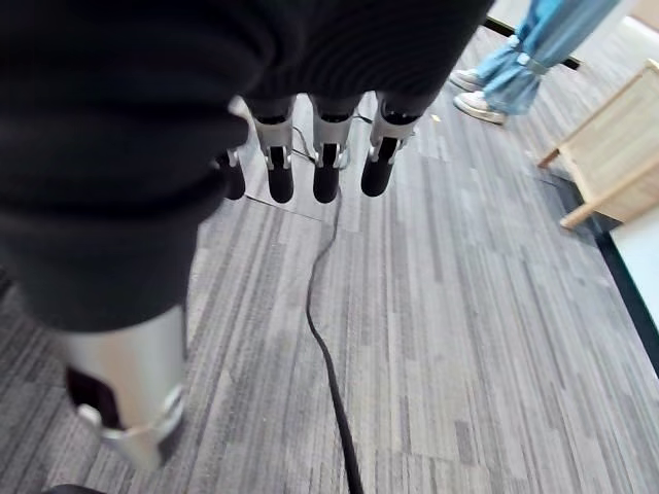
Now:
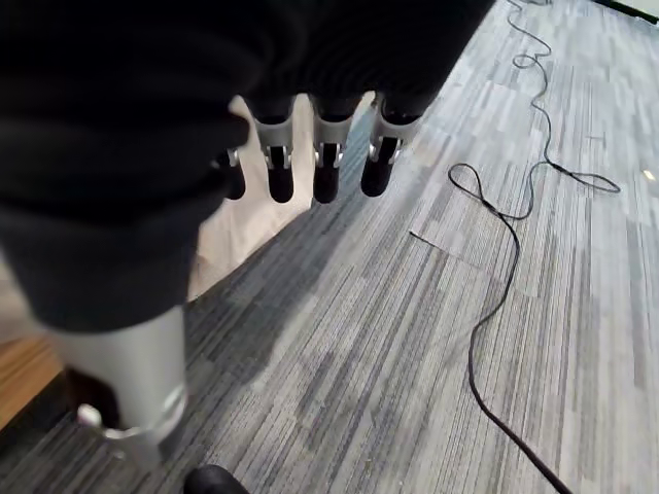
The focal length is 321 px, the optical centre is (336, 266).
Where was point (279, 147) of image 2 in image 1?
on the gripper
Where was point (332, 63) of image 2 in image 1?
on the gripper
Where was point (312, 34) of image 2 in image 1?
on the gripper
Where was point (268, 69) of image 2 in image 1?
on the gripper
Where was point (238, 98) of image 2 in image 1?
on the gripper
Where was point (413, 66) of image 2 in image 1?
on the gripper
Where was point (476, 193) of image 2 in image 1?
on the gripper
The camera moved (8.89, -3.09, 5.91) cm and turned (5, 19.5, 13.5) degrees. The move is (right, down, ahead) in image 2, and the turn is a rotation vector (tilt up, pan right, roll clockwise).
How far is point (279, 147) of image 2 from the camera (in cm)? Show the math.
Same point in image 1: it moves with the camera, so can't triangulate
Depth by eye: about 15.1 cm
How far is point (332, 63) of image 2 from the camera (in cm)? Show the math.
Same point in image 1: it moves with the camera, so can't triangulate
Depth by eye: about 7.7 cm
